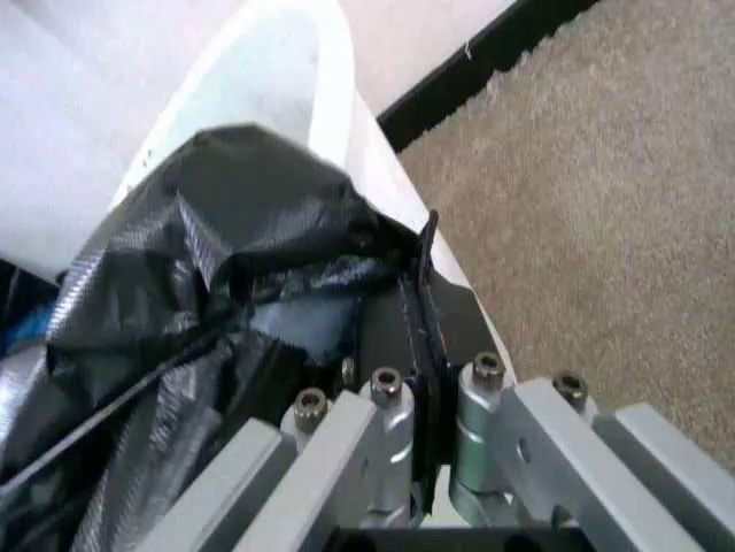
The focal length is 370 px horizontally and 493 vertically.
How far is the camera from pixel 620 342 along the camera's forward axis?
272 millimetres

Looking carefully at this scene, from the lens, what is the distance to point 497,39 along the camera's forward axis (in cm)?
41.1

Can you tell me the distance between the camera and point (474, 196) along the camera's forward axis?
0.405m

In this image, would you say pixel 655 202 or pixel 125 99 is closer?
pixel 655 202

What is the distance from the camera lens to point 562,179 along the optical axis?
1.133 feet

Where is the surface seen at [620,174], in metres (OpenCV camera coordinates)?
(0.217, -0.066, 0.311)

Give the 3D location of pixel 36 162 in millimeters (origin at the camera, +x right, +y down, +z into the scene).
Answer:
(-459, -122, 516)

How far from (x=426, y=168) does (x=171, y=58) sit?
1.034 feet

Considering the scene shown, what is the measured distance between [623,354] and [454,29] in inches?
11.86

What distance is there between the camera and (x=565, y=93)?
1.214 ft

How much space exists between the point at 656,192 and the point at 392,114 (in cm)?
29.0

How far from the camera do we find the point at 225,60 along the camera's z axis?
0.223 metres

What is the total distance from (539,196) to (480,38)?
158mm

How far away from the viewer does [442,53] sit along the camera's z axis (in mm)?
429

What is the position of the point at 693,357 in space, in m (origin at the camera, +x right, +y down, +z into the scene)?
(0.217, 0.038, 0.242)

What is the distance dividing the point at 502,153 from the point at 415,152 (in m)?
0.125

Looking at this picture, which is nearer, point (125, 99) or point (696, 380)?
point (696, 380)

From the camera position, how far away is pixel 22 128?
1.576ft

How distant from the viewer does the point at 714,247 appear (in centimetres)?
25.3

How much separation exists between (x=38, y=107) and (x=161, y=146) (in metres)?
0.354

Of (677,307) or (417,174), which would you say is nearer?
(677,307)
